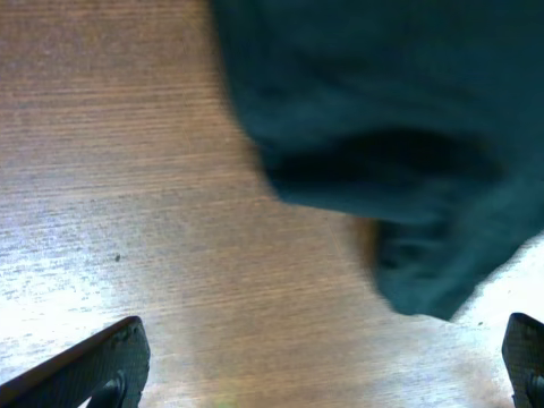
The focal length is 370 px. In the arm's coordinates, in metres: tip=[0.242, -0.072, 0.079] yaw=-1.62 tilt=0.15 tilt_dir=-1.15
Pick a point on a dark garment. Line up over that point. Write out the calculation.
Dark garment: at (467, 120)
Spot straight below the gripper: (302, 204)
Error right in the picture: about 0.079 m
Error up in the picture: about 0.039 m
Picture right, in the arm's axes = (cos(yaw), sin(yaw)) = (cos(-1.62), sin(-1.62)) = (-0.049, -0.999)
Picture up, in the arm's axes = (-sin(yaw), cos(yaw)) = (0.999, -0.049)
Move = error right * picture right + error up * picture up = 0.079 * (-0.049, -0.999) + 0.039 * (0.999, -0.049) = (0.035, -0.081) m
Target = tip + move = (0.242, -0.072) + (0.035, -0.081) = (0.277, -0.153) m
Length of the move = sqrt(0.035^2 + (-0.081)^2) = 0.088 m
Lined up already (within 0.02 m)? 0.088 >= 0.02, so no
